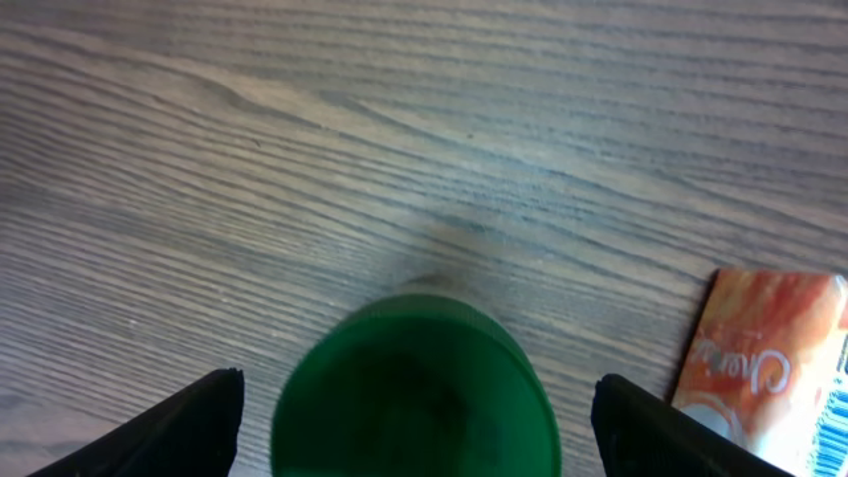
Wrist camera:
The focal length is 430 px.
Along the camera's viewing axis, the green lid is 8.9 cm out.
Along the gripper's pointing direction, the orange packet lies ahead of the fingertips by 2.8 cm.
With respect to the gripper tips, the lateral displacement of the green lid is 0.1 cm to the left.
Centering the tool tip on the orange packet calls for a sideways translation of 10.3 cm to the right.
